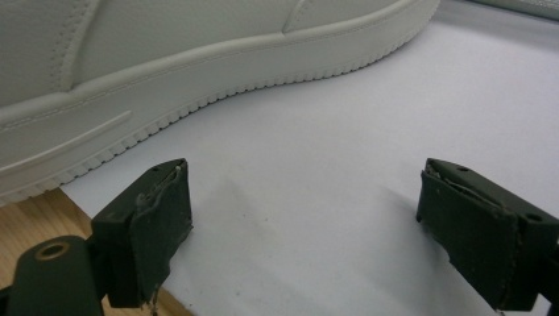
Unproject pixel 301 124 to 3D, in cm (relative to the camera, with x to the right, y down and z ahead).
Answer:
(1.0, -1.5, 13.1)

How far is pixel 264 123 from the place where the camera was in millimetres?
131

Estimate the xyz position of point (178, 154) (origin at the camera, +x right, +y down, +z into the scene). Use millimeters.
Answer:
(-40, -1, 114)

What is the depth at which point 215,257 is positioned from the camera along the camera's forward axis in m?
0.09

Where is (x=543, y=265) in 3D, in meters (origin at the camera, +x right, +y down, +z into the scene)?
(0.052, 0.021, 0.056)

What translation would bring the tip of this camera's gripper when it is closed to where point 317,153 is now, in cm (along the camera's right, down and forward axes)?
(0.7, -0.8, 0.8)

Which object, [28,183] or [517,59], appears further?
[517,59]

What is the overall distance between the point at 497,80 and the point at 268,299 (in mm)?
156

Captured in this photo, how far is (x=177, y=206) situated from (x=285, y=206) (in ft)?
0.13

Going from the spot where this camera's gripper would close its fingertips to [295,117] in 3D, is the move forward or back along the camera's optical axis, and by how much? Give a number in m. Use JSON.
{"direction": "forward", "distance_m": 0.021}

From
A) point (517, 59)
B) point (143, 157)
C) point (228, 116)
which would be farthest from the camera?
point (517, 59)

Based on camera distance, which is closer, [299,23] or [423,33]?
[299,23]

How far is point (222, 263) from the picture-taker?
0.304 ft

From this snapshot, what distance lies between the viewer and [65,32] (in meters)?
0.08

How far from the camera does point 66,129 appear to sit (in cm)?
10.3

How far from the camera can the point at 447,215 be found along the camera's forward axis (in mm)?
74

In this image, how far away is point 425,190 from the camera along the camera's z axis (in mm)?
83

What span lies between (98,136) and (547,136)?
18.9 centimetres

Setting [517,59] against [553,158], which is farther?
[517,59]

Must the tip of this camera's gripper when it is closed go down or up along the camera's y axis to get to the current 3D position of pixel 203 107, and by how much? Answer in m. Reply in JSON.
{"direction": "up", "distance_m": 0.031}

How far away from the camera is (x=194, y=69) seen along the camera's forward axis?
11.6 centimetres

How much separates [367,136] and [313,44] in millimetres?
49

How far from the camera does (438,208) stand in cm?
7.8

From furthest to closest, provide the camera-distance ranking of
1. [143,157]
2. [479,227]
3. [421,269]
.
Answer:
1. [143,157]
2. [421,269]
3. [479,227]

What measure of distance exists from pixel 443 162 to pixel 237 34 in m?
0.09

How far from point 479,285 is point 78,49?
12.8 centimetres

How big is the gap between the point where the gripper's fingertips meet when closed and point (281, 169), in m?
0.009
